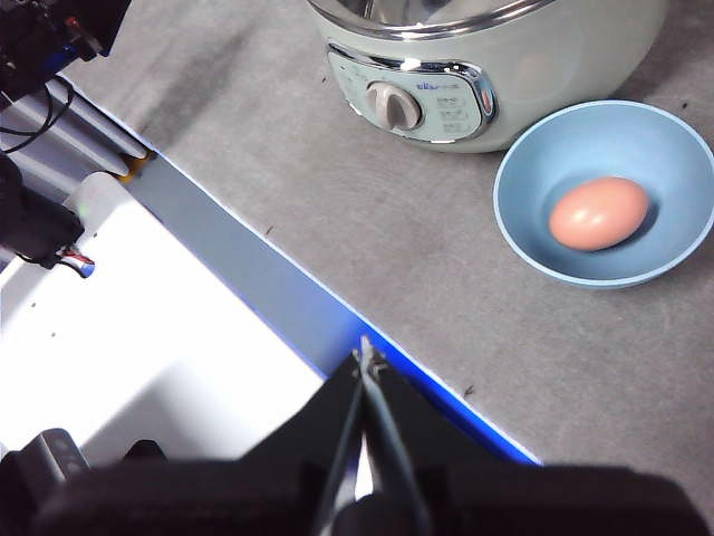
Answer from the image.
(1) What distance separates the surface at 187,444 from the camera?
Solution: 15.8 inches
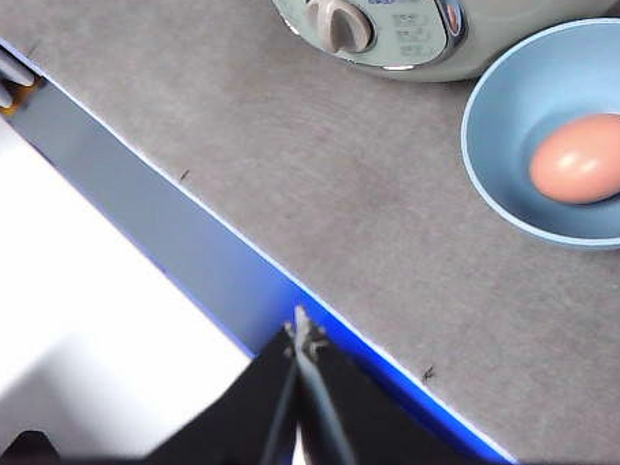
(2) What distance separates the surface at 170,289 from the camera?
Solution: 16.4 inches
